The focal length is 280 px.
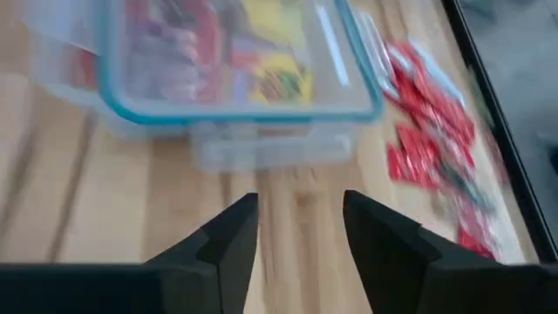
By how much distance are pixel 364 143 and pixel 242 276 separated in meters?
0.297

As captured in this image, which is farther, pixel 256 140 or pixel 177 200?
pixel 256 140

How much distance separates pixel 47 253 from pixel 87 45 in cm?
17.5

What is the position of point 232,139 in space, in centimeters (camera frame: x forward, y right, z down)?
(27.2, -4.4, -1.7)

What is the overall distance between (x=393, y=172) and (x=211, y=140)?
223 millimetres

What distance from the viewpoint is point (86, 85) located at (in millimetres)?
235

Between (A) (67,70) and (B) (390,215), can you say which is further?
(A) (67,70)

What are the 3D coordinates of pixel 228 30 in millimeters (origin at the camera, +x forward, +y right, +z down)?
(319, -56, -144)

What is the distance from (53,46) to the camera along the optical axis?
23.6 centimetres

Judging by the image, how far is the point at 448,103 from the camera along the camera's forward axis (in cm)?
44.2

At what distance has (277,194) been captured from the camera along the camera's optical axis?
10.68 inches

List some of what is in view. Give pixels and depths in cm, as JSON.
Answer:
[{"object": "tub", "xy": [235, 78], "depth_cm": 29.9}]

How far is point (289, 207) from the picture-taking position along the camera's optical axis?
271 millimetres

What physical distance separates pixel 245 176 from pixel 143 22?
0.184 meters

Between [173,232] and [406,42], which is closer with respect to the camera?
[173,232]

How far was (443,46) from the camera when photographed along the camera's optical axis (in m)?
0.516

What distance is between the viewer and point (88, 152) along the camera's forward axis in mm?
218

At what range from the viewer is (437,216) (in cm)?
35.1
